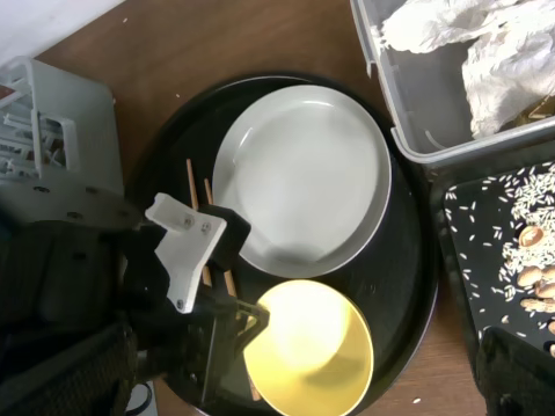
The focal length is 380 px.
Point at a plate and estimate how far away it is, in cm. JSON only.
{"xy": [301, 173], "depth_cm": 38.6}
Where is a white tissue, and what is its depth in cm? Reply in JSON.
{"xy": [535, 34], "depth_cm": 29.2}
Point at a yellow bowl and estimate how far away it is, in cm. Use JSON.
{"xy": [309, 355], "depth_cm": 36.9}
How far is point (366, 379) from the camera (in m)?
0.321
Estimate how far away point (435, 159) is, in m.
0.246
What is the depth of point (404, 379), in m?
0.337
